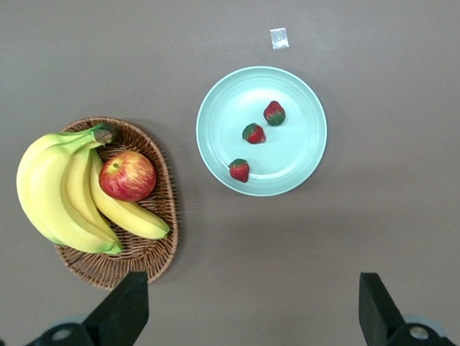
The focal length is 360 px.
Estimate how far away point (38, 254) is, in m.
0.603
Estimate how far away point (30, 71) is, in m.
0.566
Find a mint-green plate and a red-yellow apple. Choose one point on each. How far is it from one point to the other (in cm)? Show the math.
Mint-green plate: pixel (281, 163), depth ≈ 56.3 cm
Red-yellow apple: pixel (127, 175), depth ≈ 50.8 cm
Gap across the image ≈ 21.9 cm
Depth gap = 56.3 − 50.8 = 5.5 cm
Total distance = √(gap across the image² + depth gap²) = √(21.9² + 5.5²) = 22.6 cm
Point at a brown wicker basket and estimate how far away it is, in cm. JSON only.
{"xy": [102, 270], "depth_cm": 58.6}
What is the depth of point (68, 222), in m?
0.486
